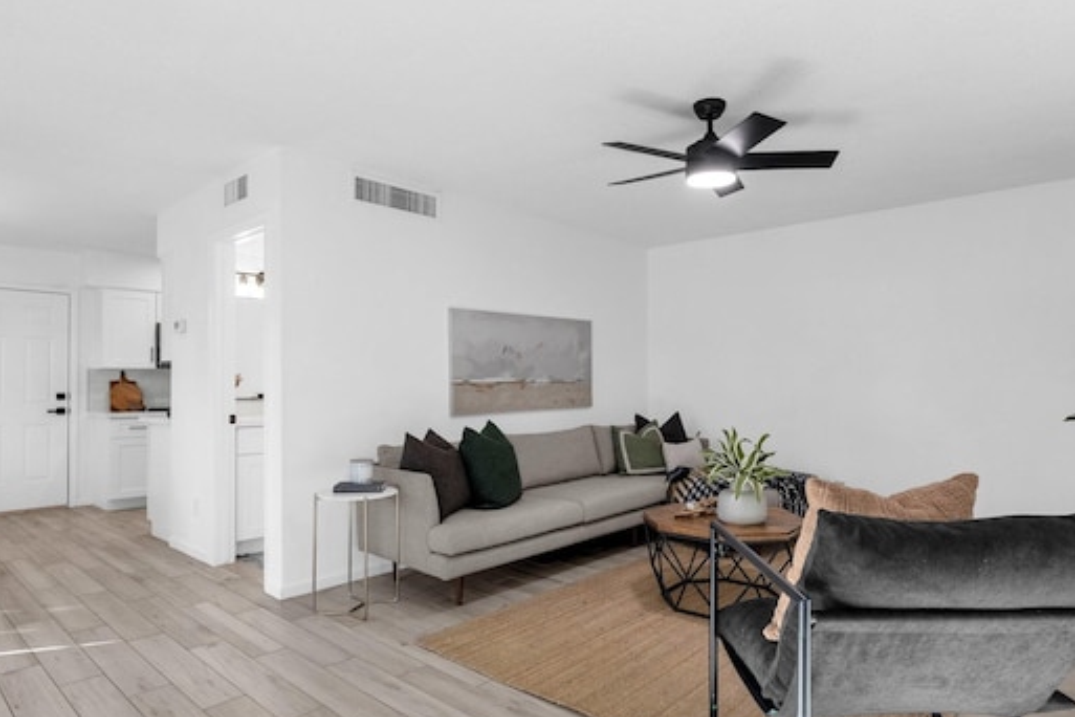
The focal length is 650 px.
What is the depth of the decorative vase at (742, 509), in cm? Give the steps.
Endpoints: (716, 506), (768, 506)
True size ≈ 27.5 cm
Size in pixels = 768 - 716 = 52 px
Distance = focal length · true size / size in pixels = 650 · 27.5 / 52 = 343.8 cm
